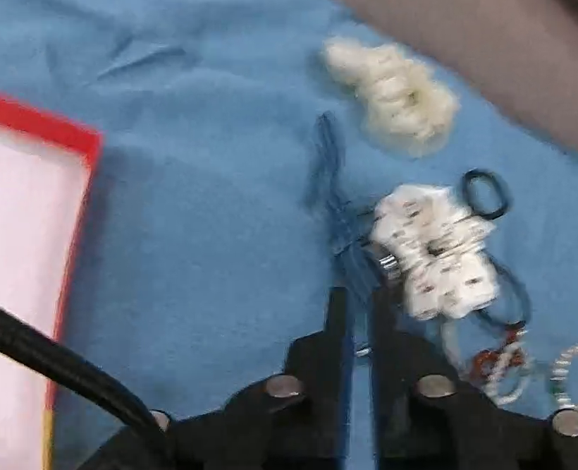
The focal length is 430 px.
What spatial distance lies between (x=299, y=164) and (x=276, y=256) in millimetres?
70

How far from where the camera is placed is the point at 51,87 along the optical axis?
0.709ft

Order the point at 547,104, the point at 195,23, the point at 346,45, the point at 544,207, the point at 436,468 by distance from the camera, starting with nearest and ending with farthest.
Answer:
the point at 436,468, the point at 195,23, the point at 346,45, the point at 544,207, the point at 547,104

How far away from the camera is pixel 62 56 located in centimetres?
22.7

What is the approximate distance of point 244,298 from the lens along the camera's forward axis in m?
0.219

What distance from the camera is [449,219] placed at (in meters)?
0.257

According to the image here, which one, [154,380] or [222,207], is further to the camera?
[222,207]

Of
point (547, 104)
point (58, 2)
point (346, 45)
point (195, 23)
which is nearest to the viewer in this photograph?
point (58, 2)

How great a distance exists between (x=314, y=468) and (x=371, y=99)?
11.21 inches

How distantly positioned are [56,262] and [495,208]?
0.341 meters

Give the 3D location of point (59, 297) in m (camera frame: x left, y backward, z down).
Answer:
(0.094, -0.158, 0.027)

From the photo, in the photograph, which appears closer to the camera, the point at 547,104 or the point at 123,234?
the point at 123,234

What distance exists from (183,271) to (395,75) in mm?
220

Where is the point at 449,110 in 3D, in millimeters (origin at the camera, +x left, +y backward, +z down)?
(-134, -338, -105)

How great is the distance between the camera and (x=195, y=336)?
0.655 ft

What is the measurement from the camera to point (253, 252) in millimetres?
233

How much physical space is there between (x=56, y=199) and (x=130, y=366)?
86 mm

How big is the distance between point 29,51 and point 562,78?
0.591 meters

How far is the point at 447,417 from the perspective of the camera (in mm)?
69

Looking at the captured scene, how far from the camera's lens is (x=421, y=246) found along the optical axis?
0.257m

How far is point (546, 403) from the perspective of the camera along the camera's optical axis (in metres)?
0.278

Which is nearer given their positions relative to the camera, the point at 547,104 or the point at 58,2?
the point at 58,2

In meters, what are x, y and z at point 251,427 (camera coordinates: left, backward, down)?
(0.008, -0.073, 0.035)
